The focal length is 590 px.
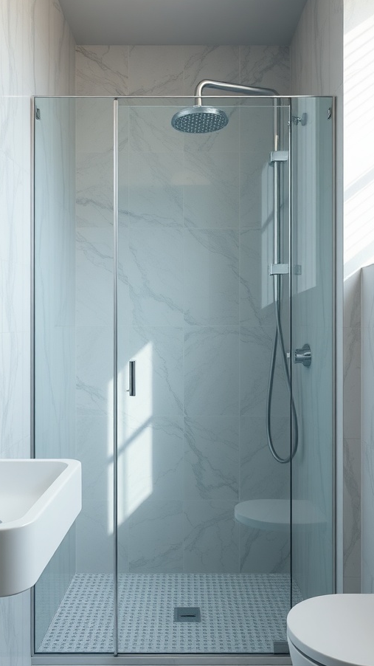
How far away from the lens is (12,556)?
1.06 meters

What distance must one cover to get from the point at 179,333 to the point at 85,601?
111 centimetres

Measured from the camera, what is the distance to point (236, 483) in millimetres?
2276

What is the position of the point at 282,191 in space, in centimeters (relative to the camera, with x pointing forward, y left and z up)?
(227, -37, 54)

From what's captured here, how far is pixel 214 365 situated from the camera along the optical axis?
2.26 meters

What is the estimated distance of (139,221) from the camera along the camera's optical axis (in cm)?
225

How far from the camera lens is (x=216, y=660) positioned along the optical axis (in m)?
2.22

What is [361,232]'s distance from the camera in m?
2.14

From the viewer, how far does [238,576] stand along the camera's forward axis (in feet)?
7.41

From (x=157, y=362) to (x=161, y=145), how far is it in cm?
83

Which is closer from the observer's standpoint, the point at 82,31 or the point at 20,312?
the point at 20,312

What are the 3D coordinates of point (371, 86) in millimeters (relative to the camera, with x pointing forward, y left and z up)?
(2141, -669, 895)

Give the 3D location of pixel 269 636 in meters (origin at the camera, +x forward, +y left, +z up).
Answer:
(2.26, -0.32, -1.16)

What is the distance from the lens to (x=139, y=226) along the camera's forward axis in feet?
7.37

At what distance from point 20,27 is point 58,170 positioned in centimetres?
51

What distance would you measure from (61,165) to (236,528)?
62.0 inches

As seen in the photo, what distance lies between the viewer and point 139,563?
2253mm

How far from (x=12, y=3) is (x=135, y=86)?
1.23 m

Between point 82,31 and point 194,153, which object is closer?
point 194,153

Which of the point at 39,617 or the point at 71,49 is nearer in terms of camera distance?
the point at 39,617

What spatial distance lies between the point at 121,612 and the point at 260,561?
569 millimetres
